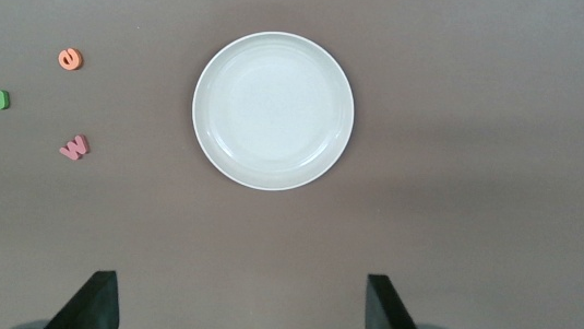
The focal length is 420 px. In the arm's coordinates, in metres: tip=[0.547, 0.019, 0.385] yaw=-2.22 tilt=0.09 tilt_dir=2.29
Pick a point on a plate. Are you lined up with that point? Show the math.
Plate: at (272, 97)
Going straight down, the gripper lands at: (267, 115)
Offset right in the picture ≈ 0.007 m
Offset up in the picture ≈ 0.023 m
Picture right, in the arm's axes = (cos(yaw), sin(yaw)) = (cos(-2.22), sin(-2.22)) = (-0.605, -0.797)
Picture up, in the arm's axes = (-sin(yaw), cos(yaw)) = (0.797, -0.605)
Move = offset right * picture right + offset up * picture up = 0.007 * (-0.605, -0.797) + 0.023 * (0.797, -0.605) = (0.014, -0.019) m
Goal = tip + move = (0.547, 0.019) + (0.014, -0.019) = (0.561, 0.000) m
Length of the move = sqrt(0.014^2 + (-0.019)^2) = 0.024 m
Lined up (within 0.02 m)? 0.024 >= 0.02, so no
